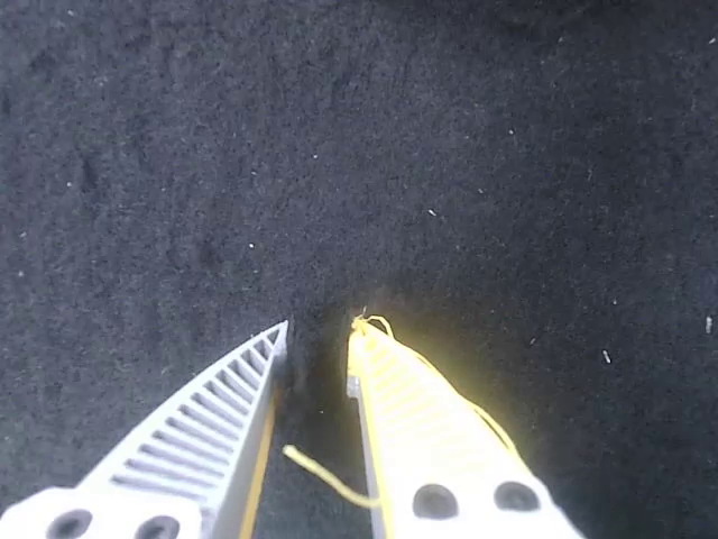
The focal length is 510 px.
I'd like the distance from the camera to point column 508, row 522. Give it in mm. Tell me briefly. Somewhere near 70 mm.
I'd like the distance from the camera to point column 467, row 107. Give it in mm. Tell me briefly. Somewhere near 139 mm.
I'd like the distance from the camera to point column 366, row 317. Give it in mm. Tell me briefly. Somewhere near 136 mm.
